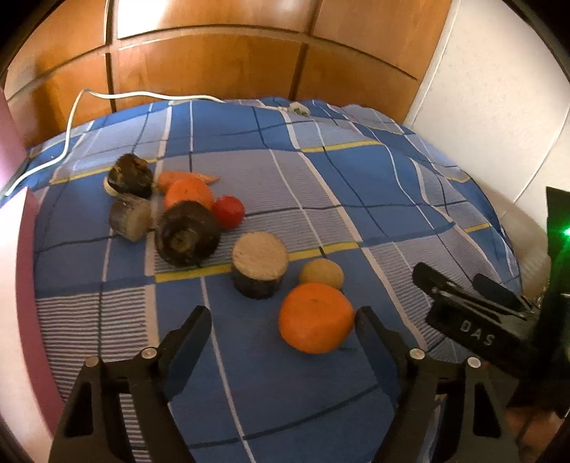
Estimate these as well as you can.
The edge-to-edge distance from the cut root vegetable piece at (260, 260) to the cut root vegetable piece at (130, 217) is 0.073 m.
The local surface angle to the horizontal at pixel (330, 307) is 7°.
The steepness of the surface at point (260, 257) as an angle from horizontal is 5°.
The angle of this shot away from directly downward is 43°.
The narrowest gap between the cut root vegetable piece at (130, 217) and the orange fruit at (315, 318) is 0.112 m.
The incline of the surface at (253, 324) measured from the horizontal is 0°.
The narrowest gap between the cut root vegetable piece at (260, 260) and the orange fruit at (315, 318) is 0.011 m.
